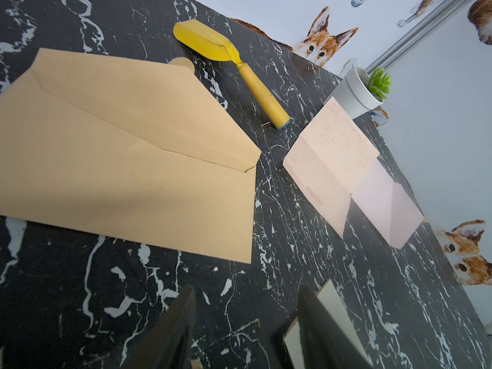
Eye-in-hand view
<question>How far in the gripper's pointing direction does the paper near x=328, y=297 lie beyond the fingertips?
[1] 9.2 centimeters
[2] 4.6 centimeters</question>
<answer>1</answer>
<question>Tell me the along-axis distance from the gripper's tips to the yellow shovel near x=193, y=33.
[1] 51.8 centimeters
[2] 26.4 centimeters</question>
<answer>2</answer>
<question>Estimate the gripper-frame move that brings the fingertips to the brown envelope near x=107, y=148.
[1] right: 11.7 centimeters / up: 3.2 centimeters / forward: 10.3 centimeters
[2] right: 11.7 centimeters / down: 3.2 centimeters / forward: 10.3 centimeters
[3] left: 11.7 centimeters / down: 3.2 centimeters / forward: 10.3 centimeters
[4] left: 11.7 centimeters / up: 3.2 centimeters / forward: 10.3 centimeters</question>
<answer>4</answer>
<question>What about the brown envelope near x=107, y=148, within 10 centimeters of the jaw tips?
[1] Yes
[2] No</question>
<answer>2</answer>
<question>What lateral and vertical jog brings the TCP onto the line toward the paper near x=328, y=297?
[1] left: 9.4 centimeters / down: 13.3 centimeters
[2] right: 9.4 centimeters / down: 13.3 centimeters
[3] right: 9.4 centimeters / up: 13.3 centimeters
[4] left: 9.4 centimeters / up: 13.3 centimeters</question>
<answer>2</answer>
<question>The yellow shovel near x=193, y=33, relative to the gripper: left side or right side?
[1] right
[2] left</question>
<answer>2</answer>
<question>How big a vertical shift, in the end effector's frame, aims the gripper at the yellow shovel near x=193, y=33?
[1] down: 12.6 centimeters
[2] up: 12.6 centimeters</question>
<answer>2</answer>
